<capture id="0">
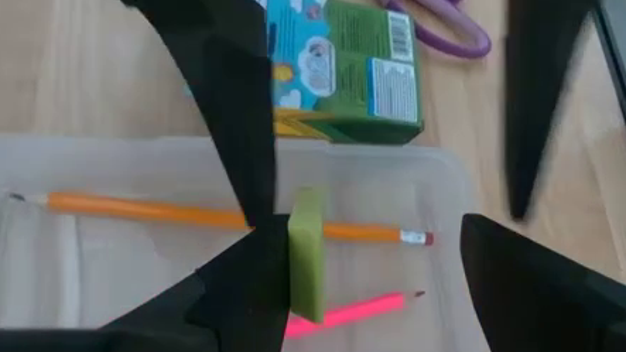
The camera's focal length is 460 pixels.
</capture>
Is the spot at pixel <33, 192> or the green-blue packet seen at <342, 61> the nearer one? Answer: The closer one is the spot at pixel <33, 192>.
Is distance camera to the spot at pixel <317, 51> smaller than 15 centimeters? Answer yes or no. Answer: No
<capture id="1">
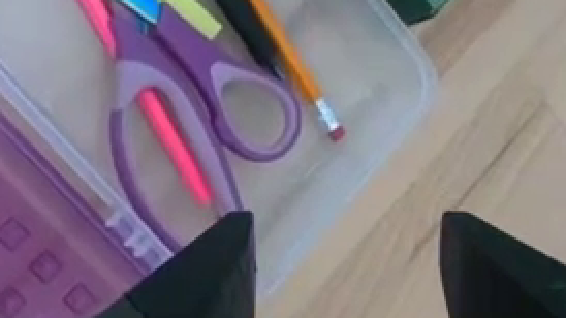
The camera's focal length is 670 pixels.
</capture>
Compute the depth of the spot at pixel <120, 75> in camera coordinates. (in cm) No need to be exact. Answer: Somewhere near 24 centimeters.
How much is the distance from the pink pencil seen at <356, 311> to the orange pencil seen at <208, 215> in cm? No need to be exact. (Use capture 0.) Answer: Best guess: 8 centimeters.
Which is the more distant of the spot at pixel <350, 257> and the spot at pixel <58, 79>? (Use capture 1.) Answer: It would be the spot at pixel <350, 257>.
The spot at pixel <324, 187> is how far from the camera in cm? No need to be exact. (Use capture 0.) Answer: 23 centimeters, roughly.
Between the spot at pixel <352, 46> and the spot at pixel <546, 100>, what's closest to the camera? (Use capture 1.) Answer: The spot at pixel <352, 46> sits closer.
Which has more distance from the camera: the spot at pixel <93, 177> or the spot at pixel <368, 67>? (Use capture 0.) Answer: The spot at pixel <368, 67>, by depth.
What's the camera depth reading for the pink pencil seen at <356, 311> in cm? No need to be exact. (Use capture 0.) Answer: 21 centimeters from the camera.
